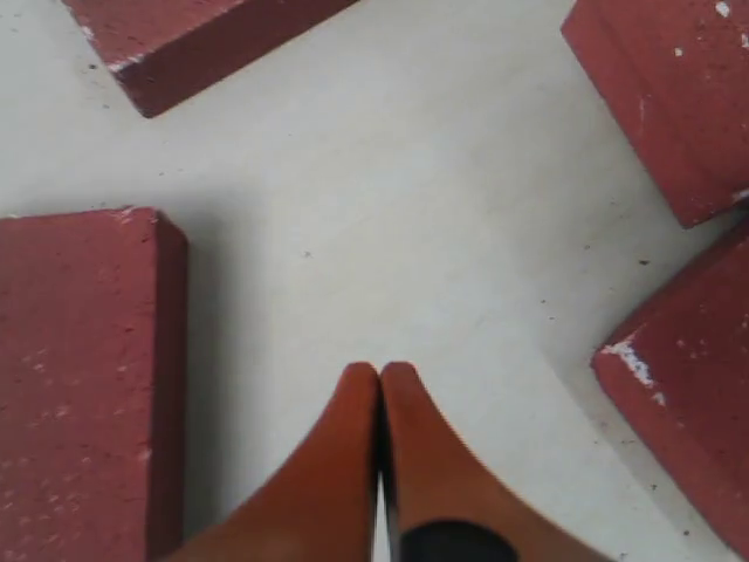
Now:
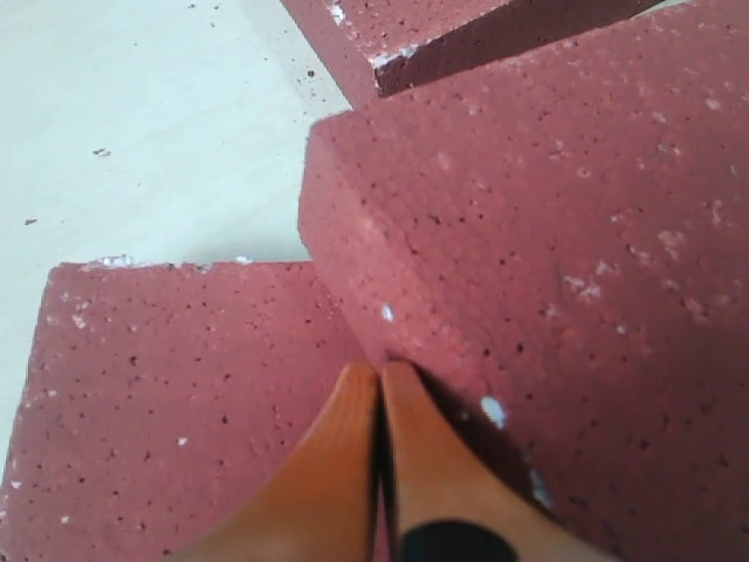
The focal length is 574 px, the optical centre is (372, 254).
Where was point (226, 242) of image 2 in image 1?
[35, 202]
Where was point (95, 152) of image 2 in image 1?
out of view
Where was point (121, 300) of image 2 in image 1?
out of view
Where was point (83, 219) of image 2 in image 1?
out of view
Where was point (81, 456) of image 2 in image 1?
out of view
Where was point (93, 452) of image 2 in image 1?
out of view
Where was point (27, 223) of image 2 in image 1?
out of view
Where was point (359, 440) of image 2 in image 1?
on the gripper
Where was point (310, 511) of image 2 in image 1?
on the gripper
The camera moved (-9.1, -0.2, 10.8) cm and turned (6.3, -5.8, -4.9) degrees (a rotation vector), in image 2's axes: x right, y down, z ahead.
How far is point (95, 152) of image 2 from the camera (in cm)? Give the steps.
Same point in image 1: out of view, so can't triangulate
Estimated depth ≈ 24.6 cm
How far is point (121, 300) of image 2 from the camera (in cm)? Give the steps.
Same point in image 1: out of view, so can't triangulate
Estimated depth ≈ 16.4 cm
